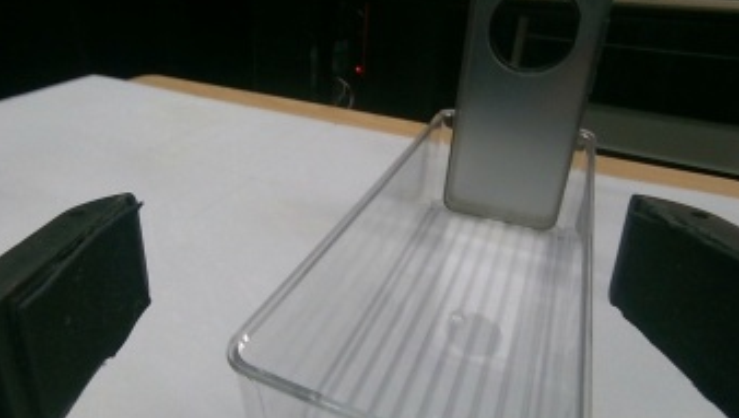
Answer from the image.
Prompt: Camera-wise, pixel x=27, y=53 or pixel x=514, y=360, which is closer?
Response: pixel x=514, y=360

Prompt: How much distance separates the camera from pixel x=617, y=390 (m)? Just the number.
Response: 0.236

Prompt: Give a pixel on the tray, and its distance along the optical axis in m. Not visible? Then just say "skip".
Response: x=313, y=296, 0.193 metres

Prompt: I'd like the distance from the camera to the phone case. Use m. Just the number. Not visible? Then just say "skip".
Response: 0.315

